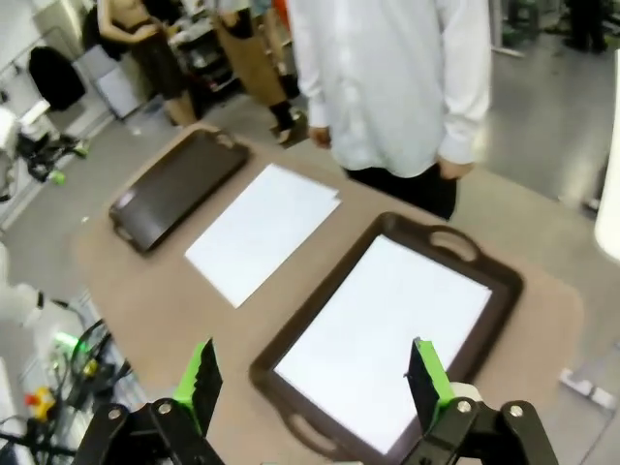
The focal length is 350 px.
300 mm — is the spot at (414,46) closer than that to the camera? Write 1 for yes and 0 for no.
0

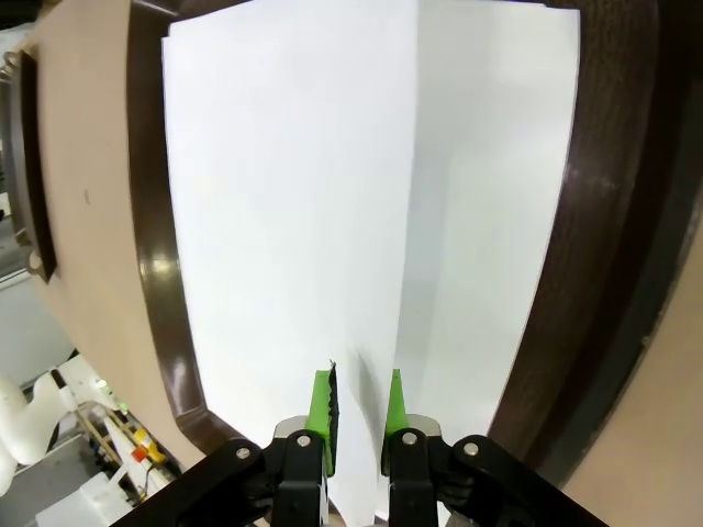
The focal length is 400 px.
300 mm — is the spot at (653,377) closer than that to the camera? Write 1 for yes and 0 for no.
1

